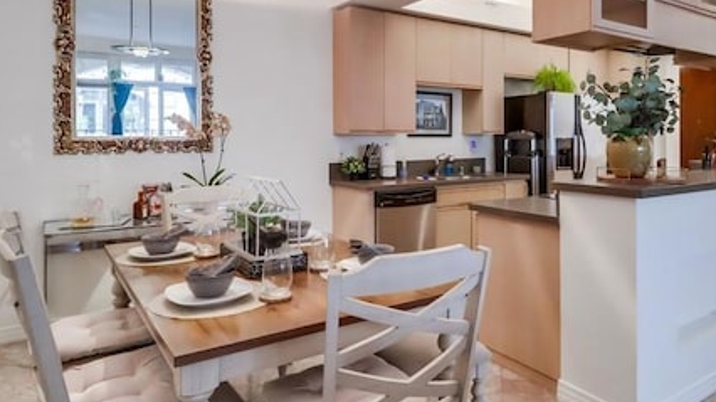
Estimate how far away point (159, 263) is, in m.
2.07
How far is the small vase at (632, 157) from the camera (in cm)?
244.5
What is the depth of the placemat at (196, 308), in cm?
148.9
